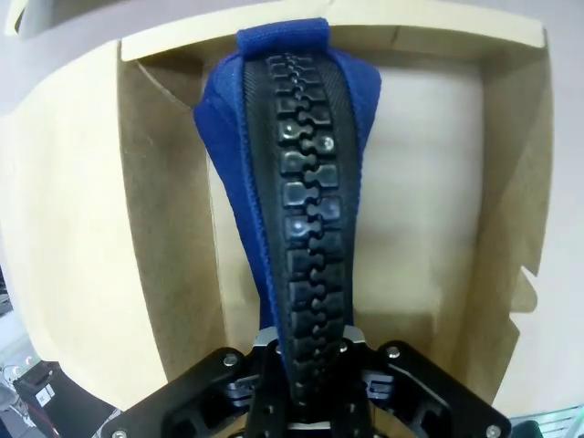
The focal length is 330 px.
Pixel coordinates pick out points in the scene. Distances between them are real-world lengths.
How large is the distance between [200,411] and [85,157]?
130 mm

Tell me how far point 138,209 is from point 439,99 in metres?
0.181

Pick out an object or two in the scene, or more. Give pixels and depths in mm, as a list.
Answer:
- box [82,227]: 153 mm

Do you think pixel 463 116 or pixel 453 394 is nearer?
pixel 453 394

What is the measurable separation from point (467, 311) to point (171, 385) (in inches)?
7.58

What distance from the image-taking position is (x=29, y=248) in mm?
192

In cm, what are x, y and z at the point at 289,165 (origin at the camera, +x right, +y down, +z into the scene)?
(-0.1, -1.4, 7.6)

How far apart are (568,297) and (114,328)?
325mm

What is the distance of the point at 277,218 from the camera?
0.257 ft

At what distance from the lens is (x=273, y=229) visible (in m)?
0.080

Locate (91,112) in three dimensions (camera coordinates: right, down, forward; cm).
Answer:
(-9.6, -5.4, 13.1)

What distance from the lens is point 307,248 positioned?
0.080 metres

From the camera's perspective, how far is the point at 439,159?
0.617 ft

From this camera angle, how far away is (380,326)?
222mm

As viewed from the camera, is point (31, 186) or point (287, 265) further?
point (31, 186)

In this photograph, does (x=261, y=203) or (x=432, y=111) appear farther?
(x=432, y=111)

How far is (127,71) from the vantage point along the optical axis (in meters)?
0.126

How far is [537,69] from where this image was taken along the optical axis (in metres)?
0.102
